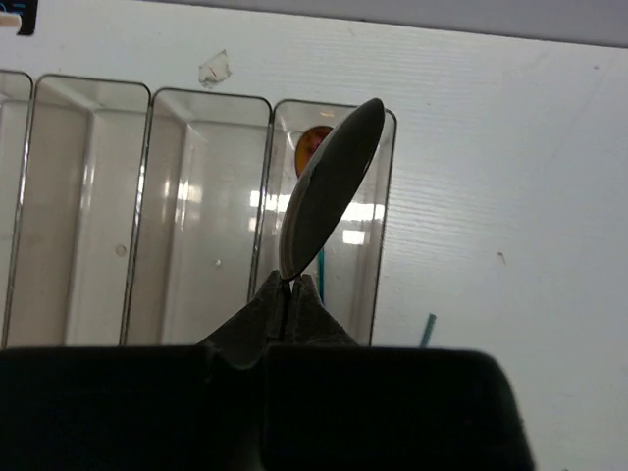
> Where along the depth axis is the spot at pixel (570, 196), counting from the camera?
29.1 centimetres
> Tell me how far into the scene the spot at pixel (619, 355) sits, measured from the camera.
28.8 centimetres
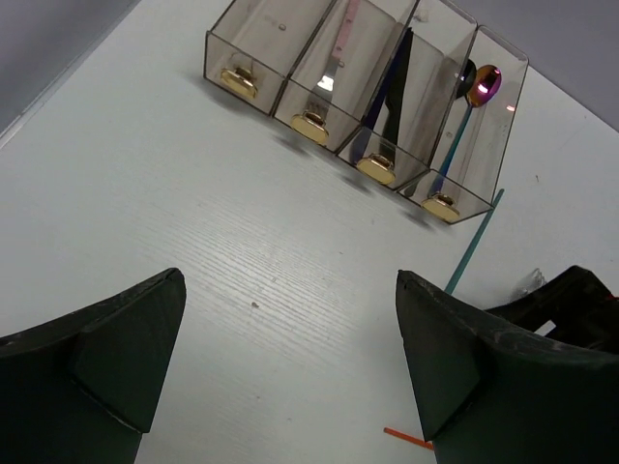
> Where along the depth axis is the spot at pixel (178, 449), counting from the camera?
30.2 centimetres
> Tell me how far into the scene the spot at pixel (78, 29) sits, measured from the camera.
35.7 centimetres
